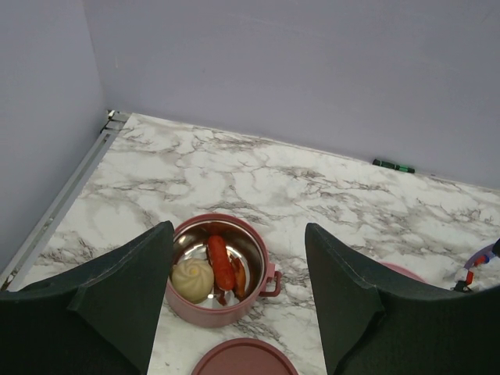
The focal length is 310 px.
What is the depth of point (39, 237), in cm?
47.3
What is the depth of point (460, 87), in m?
0.566
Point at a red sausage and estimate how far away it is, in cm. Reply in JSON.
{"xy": [217, 253], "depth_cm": 45.1}
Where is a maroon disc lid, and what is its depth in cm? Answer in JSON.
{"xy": [240, 355], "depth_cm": 39.3}
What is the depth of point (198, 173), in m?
0.593
